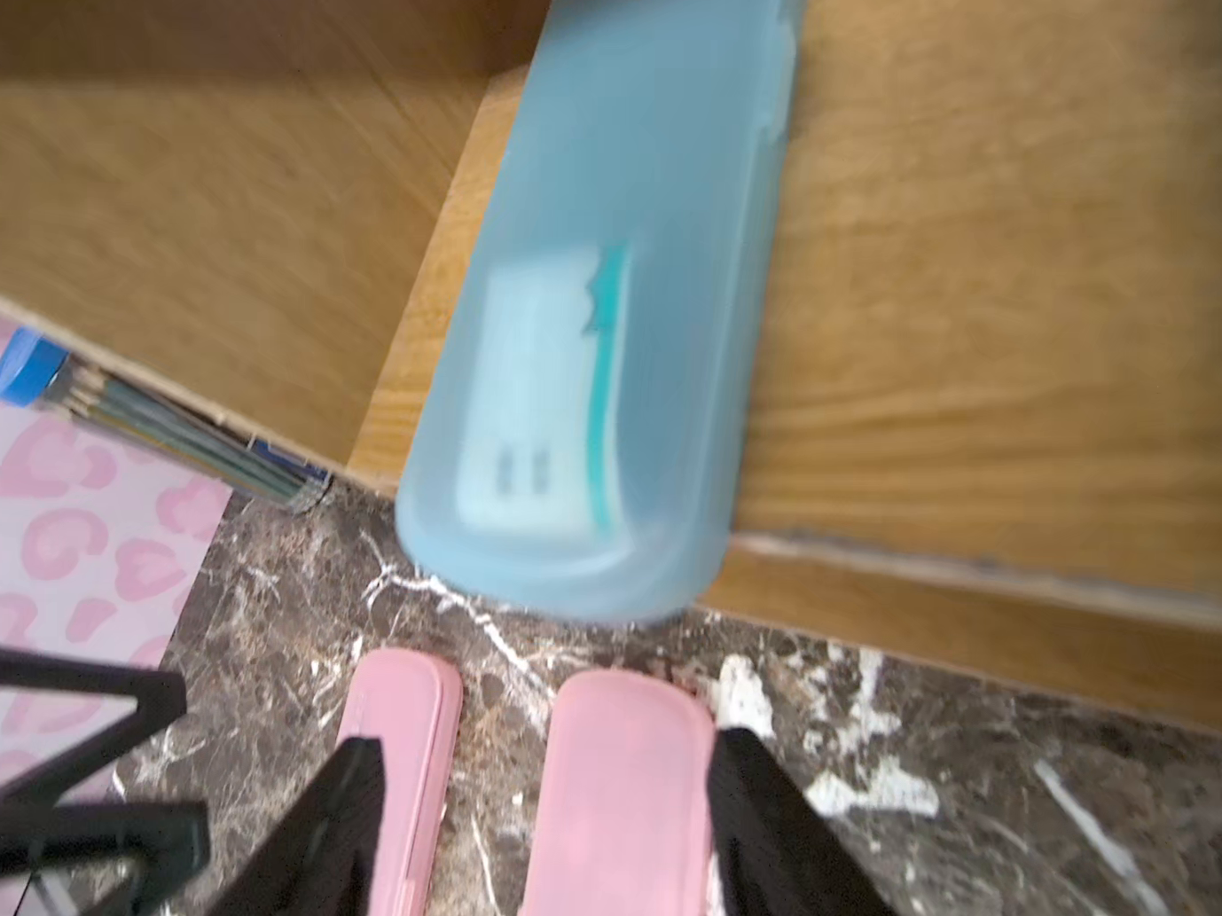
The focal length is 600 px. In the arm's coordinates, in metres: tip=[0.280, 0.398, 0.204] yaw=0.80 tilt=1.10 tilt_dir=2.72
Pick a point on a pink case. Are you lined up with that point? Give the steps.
Pink case: at (614, 897)
Spot straight below the gripper: (806, 799)
Offset right in the image ≈ -0.078 m
Offset up in the image ≈ -0.032 m
Image right, in the arm's axes = (cos(yaw), sin(yaw)) = (cos(0.80), sin(0.80)) = (0.697, 0.717)
Image up, in the arm's axes = (-sin(yaw), cos(yaw)) = (-0.717, 0.697)
Move = offset right * image right + offset up * image up = -0.078 * (0.697, 0.717) + (-0.032) * (-0.717, 0.697) = (-0.031, -0.078) m
Goal = tip + move = (0.280, 0.398) + (-0.031, -0.078) = (0.249, 0.320) m
Length of the move = sqrt((-0.031)^2 + (-0.078)^2) = 0.084 m
Lined up (within 0.02 m)? 0.084 >= 0.02, so no
